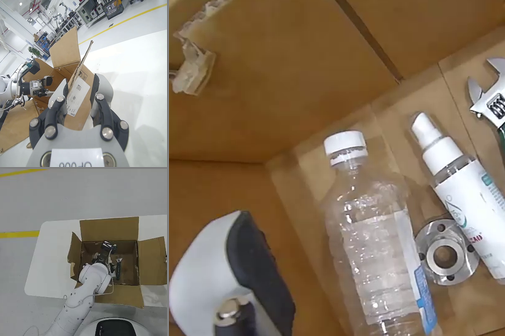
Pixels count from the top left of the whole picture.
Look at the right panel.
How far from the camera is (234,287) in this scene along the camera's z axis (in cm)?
8.8

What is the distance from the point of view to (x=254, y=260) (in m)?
0.104

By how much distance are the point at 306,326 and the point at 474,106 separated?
219 millimetres

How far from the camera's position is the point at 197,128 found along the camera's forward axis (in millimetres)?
201

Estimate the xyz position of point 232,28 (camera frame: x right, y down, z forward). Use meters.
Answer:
(-0.044, -0.059, 0.148)

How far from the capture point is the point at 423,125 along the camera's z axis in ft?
0.714

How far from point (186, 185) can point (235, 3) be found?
125mm

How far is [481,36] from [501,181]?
11.2 centimetres

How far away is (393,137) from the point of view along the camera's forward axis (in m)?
0.251

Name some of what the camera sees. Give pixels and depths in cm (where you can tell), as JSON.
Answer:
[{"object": "metal flange", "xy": [445, 252], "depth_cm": 22.3}, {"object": "white spray bottle", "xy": [477, 207], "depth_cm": 18.5}, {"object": "clear plastic bottle", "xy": [376, 255]}]

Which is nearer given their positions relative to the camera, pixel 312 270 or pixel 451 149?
pixel 451 149

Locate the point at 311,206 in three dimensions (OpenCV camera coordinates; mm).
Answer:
(-23, 35, 279)

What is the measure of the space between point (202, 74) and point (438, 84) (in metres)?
0.162

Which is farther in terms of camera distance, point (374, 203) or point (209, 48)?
point (374, 203)

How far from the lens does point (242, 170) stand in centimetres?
27.1

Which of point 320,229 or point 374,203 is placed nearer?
point 374,203

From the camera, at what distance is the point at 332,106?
0.804 feet

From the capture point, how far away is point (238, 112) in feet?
0.672
